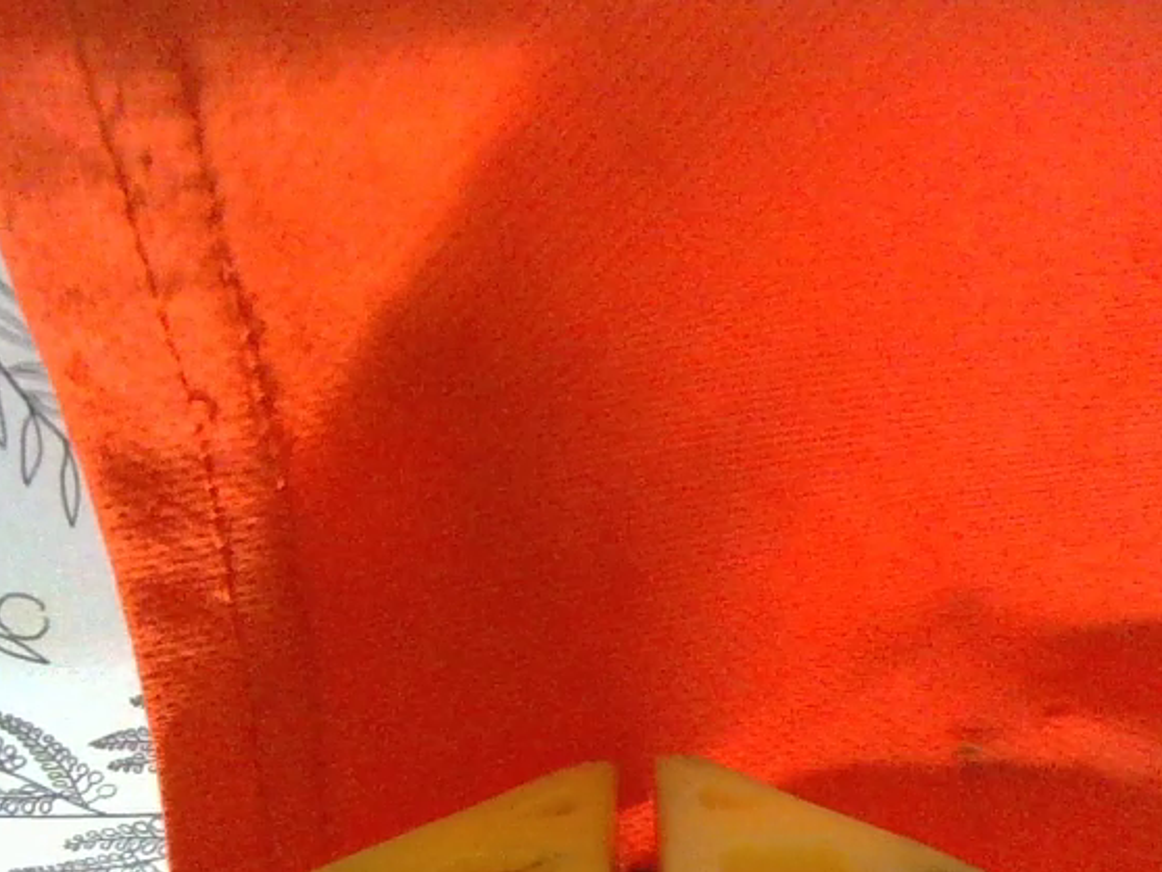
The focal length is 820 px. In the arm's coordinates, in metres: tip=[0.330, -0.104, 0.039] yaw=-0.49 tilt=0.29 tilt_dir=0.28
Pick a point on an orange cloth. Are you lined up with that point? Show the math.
Orange cloth: at (766, 386)
Where the gripper would land: (616, 739)
Error right in the image ≈ 0.020 m
Error up in the image ≈ 0.045 m
Image right, in the arm's axes = (cos(yaw), sin(yaw)) = (cos(-0.49), sin(-0.49)) = (0.882, -0.471)
Image up, in the arm's axes = (-sin(yaw), cos(yaw)) = (0.471, 0.882)
Move = error right · image right + error up · image up = 0.020 · (0.882, -0.471) + 0.045 · (0.471, 0.882) = (0.039, 0.030) m
Target = tip + move = (0.330, -0.104) + (0.039, 0.030) = (0.369, -0.074) m
Length of the move = √(0.039² + 0.030²) = 0.049 m
Lined up (within 0.02 m)? 0.049 ≥ 0.02, so no
